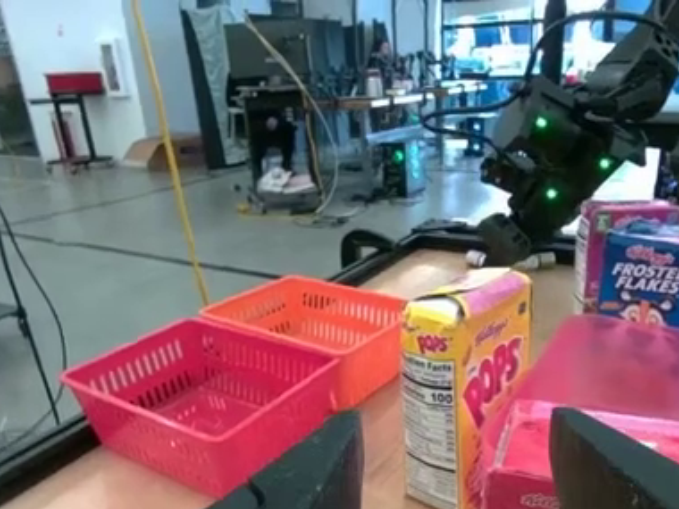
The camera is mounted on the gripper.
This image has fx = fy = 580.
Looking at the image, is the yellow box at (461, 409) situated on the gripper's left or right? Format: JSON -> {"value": "right"}
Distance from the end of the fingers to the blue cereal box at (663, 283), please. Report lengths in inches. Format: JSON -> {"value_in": 13.2}
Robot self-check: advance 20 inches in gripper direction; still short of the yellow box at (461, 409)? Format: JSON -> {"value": false}
